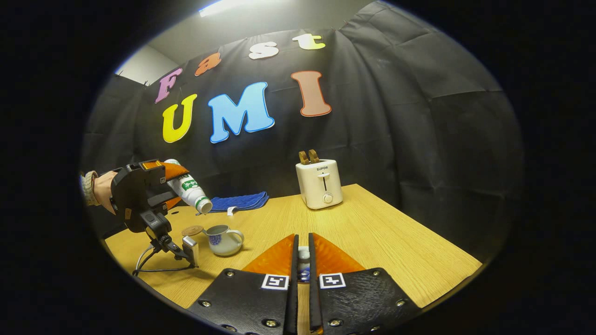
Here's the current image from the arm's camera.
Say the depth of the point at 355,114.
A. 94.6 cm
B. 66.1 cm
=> B.
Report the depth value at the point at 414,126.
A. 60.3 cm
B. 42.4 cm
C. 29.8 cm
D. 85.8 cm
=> B.
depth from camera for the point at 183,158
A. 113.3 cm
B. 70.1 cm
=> B.
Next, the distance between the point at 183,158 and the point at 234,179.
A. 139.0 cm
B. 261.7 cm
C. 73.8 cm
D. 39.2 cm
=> D.
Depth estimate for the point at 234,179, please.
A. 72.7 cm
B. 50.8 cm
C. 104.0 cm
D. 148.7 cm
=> A.
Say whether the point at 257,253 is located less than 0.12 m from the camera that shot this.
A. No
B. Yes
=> A.
